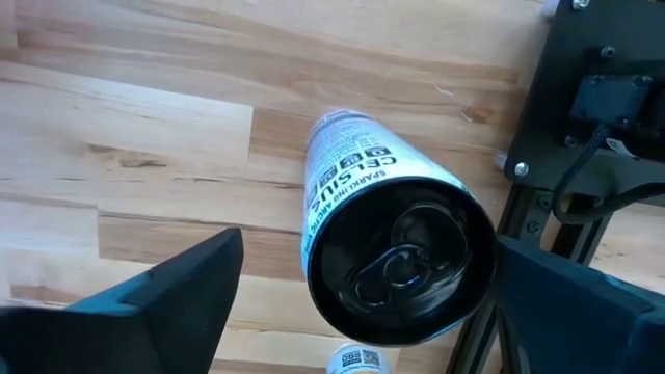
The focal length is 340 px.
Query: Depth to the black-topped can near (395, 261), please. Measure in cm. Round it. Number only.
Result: 9
